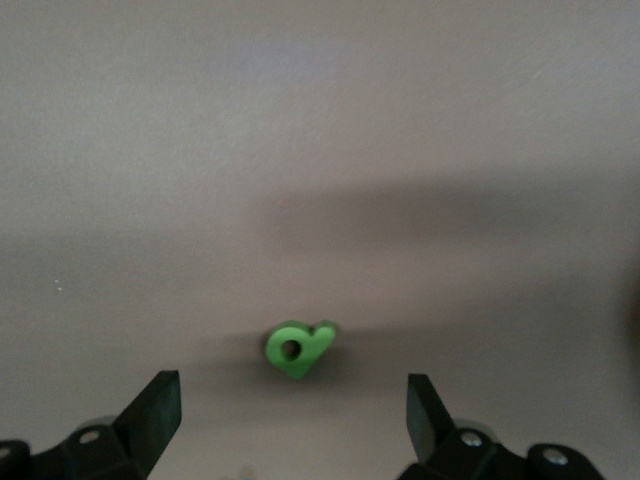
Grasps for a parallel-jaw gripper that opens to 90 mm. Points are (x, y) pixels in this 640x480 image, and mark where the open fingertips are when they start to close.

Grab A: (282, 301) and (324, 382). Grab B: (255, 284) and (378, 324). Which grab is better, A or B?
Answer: A

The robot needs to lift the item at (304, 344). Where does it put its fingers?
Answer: [[258, 312], [338, 365]]

